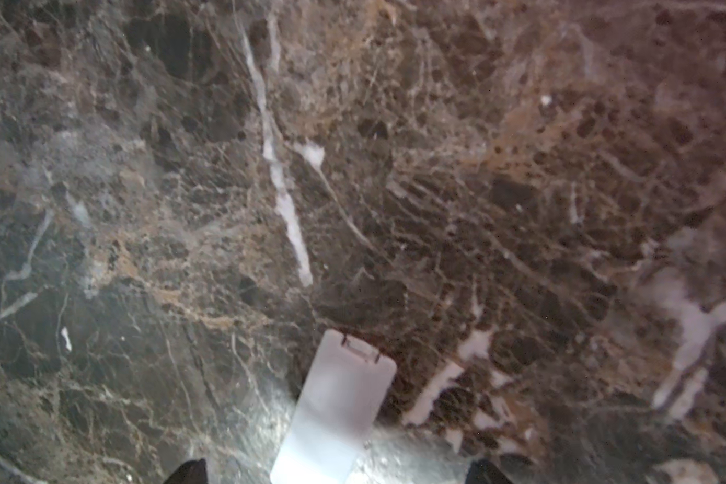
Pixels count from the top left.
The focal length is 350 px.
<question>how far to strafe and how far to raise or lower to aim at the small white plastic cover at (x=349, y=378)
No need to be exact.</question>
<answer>1 cm right, then 1 cm up.</answer>
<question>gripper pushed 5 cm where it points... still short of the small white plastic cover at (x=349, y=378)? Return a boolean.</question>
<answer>False</answer>
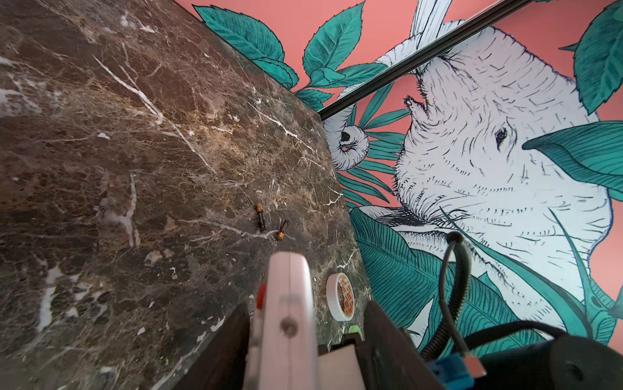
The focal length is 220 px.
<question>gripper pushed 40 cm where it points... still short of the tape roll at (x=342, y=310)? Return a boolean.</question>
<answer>False</answer>
